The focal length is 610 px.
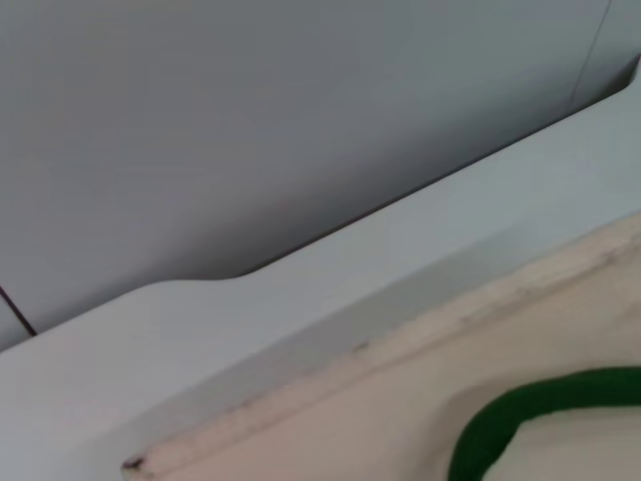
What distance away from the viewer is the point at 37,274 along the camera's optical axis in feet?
1.013

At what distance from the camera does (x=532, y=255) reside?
13.35 inches

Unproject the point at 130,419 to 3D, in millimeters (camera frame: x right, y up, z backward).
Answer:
(-87, -84, -294)

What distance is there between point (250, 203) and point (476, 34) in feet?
0.510

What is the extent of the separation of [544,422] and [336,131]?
181 mm

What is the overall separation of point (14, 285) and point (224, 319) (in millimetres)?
105

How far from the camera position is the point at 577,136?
1.292 ft

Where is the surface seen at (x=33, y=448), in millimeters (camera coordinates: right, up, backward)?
(-131, -96, -288)

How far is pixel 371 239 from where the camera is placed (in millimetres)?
349

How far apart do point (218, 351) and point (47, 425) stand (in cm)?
8.7

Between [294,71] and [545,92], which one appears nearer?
[294,71]

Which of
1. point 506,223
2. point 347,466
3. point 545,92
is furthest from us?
point 545,92

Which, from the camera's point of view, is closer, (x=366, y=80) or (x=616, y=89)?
(x=366, y=80)

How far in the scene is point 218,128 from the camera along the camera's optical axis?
0.958ft

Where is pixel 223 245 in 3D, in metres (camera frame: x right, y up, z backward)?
(-0.054, -0.001, -0.365)

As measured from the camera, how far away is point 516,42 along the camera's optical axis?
0.362m

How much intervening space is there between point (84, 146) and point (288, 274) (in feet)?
0.415

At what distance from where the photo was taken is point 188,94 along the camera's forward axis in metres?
0.268

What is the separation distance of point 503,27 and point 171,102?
19.4 centimetres

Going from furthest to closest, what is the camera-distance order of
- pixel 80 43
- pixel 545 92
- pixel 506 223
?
pixel 545 92, pixel 506 223, pixel 80 43

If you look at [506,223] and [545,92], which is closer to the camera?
[506,223]

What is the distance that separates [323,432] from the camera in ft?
0.906

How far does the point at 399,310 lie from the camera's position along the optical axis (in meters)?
0.322
